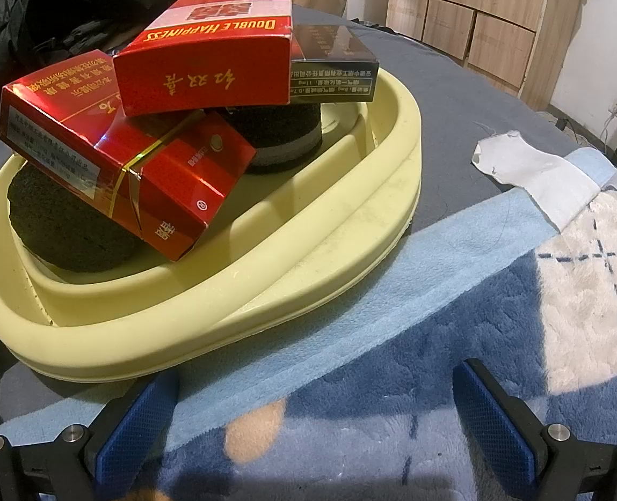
Operator: Identify whichever of the spot at (x=115, y=25) and the spot at (x=437, y=413) lies farther from the camera. Reply in plain English.
Robot: Checking the spot at (x=115, y=25) against the spot at (x=437, y=413), the farther from the camera turns out to be the spot at (x=115, y=25).
Operator: What's the range from the camera to the spot at (x=145, y=126)? [inches] No need to be exact. Reply in plain English.
Robot: The spot at (x=145, y=126) appears at a camera distance of 4 inches.
Operator: Please tell me the depth of the spot at (x=363, y=266) as seen from the camera. [inches] No need to be exact. Reply in plain English.
Robot: In camera coordinates, the spot at (x=363, y=266) has a depth of 4 inches.
